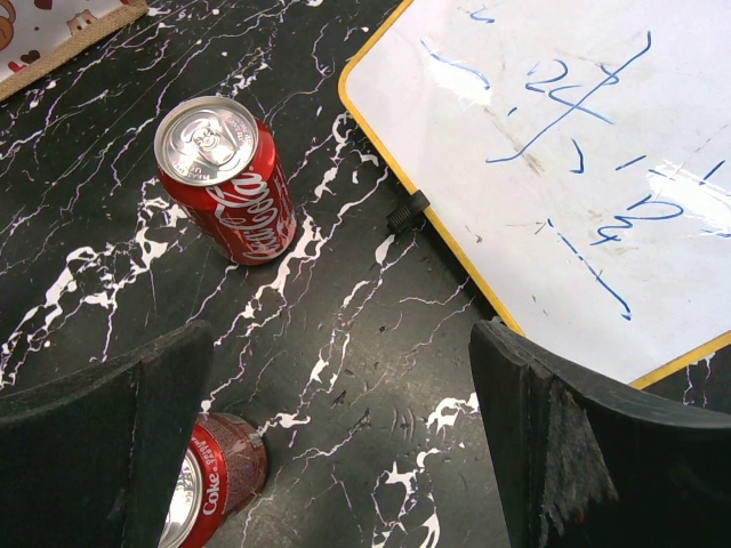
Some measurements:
The whiteboard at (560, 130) is to the right of the end effector, true? (yes/no)
=> Yes.
hmm, the red cola can at (219, 168)... left of my hand or right?
=> Left.
How far past the fingertips, in the pointing direction, is the red cola can at (219, 168)? (Unit: cm)
=> Approx. 11 centimetres.
how far till the fingertips are even with the whiteboard
(Unit: cm)
=> Approx. 16 centimetres.
